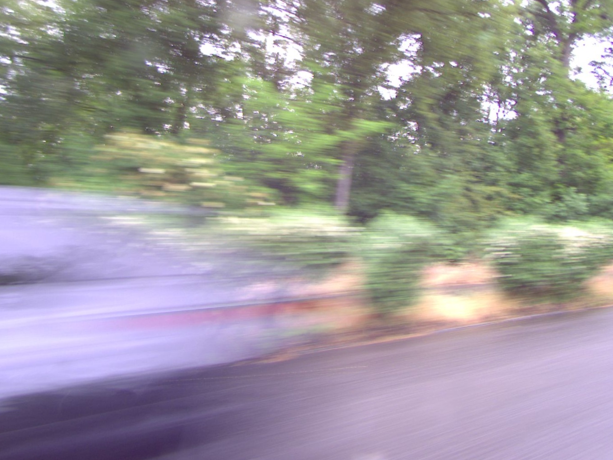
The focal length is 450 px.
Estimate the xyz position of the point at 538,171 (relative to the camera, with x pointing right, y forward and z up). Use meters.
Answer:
(10.94, 21.83, 2.68)

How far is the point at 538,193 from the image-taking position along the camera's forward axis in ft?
72.5

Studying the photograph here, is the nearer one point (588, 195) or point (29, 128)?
point (29, 128)

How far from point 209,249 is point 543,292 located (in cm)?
855

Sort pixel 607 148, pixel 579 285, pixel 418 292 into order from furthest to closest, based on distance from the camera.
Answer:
pixel 607 148, pixel 579 285, pixel 418 292

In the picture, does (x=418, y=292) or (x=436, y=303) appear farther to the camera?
(x=436, y=303)

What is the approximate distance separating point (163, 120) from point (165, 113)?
1.27 metres

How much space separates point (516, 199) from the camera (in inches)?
858

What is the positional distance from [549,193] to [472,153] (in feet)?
18.6

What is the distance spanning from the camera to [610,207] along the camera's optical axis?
2200 cm

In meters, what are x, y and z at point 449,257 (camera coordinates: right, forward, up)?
(5.13, 16.53, -0.92)

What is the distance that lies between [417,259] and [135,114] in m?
11.7

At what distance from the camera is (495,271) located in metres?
7.82

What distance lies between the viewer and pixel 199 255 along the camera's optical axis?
1.73 meters

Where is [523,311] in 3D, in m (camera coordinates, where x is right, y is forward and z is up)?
(3.77, 8.09, -1.35)

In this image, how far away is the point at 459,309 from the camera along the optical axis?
7436mm

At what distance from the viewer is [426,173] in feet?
56.6

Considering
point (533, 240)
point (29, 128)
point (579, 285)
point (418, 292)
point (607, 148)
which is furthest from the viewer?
point (607, 148)

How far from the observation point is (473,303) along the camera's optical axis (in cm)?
779

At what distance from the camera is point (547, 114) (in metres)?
21.9

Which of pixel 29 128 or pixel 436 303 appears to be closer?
pixel 436 303

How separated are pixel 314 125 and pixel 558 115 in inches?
748

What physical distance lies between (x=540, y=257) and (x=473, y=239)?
973cm
